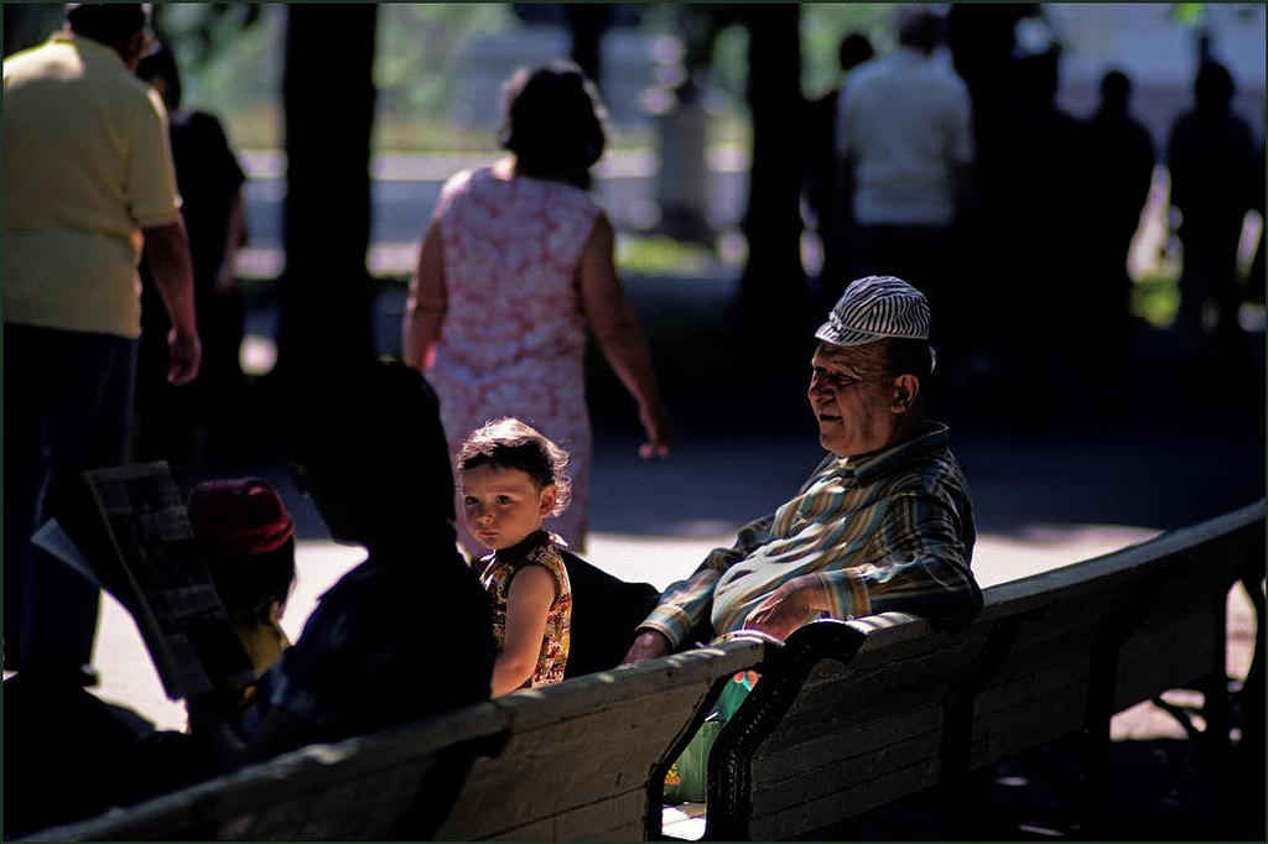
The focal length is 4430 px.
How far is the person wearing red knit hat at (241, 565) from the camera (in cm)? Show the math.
Endpoints: (201, 482), (274, 664)
Actual span ~ 32.9 cm
Apparent span = sqrt((274 - 201)**2 + (664 - 482)**2) = 196 px
Distance = focal length * actual span / apparent span = 4430 * 32.9 / 196 = 743.6 cm
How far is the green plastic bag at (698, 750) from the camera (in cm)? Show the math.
Endpoints: (738, 674), (681, 803)
Actual span ~ 26.0 cm
Apparent span = sqrt((738 - 681)**2 + (803 - 674)**2) = 141 px
Distance = focal length * actual span / apparent span = 4430 * 26.0 / 141 = 816.9 cm
